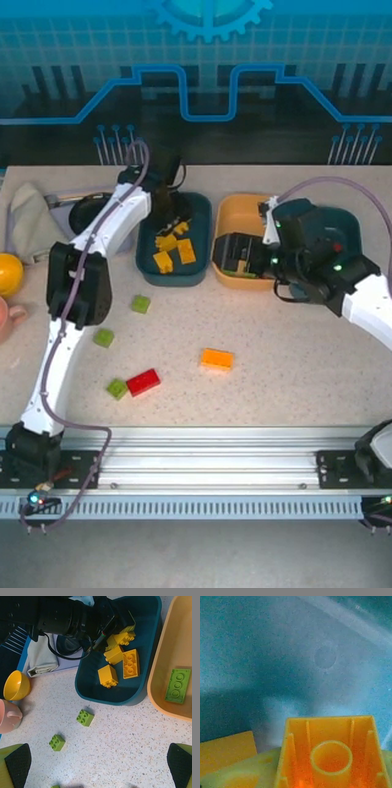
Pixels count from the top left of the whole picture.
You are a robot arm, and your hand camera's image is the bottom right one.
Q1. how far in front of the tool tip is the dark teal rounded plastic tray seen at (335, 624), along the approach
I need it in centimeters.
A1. 4.7 centimeters

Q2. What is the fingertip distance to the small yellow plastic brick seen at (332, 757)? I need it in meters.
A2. 0.014 meters

